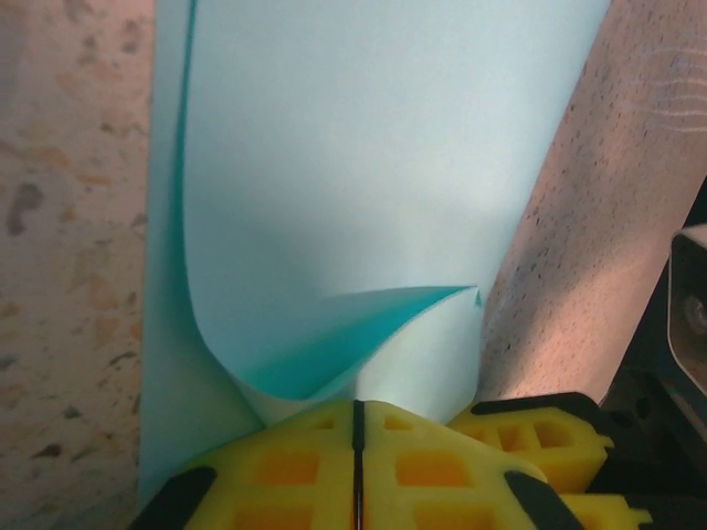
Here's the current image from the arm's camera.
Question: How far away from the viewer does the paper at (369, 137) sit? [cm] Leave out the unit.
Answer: 6.9

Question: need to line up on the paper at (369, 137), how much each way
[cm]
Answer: 0.1 right; 6.0 up

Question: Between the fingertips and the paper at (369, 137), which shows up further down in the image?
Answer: the fingertips

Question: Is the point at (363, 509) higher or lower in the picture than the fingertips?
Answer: lower

